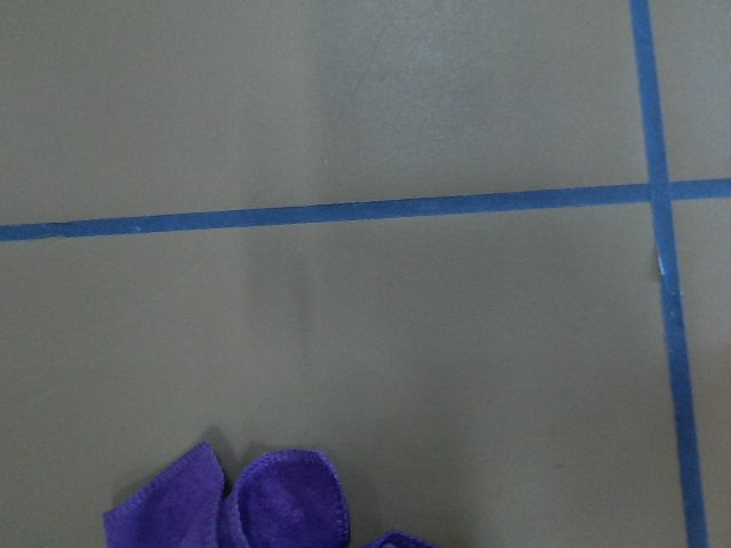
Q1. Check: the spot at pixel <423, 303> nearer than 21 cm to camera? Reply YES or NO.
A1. NO

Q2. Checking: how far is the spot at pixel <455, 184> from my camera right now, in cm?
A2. 28.8

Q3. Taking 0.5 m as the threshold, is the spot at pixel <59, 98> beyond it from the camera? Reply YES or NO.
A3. NO

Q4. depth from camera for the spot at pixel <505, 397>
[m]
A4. 0.274

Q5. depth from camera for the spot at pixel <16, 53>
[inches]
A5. 12.9

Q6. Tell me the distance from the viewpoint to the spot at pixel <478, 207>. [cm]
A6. 28.6

